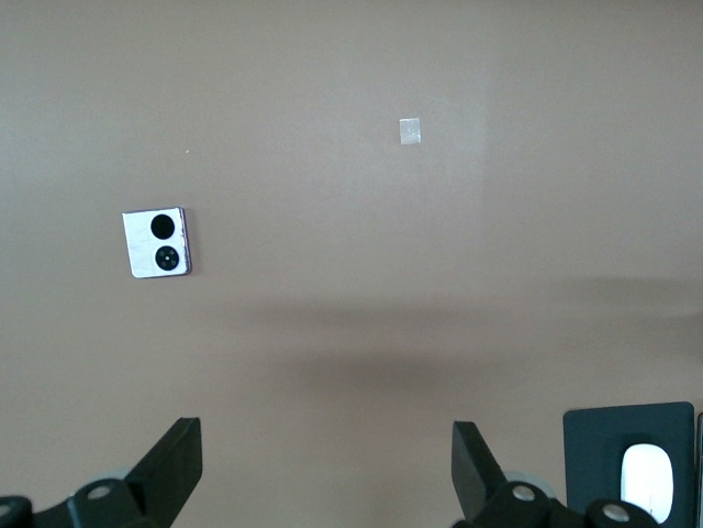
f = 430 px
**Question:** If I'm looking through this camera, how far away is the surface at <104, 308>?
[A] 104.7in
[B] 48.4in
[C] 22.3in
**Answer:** [C]

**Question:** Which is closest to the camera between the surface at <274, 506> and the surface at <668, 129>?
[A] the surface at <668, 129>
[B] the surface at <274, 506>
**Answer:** [A]

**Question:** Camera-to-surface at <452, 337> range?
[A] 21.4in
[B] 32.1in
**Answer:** [A]

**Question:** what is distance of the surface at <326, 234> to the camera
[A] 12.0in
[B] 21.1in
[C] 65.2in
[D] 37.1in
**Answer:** [B]

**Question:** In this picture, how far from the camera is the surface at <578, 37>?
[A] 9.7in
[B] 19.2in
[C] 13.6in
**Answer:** [B]

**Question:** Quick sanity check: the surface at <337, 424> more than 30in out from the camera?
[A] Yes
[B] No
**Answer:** [B]

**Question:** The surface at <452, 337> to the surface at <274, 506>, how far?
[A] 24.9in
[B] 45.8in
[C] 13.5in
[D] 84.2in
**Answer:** [C]

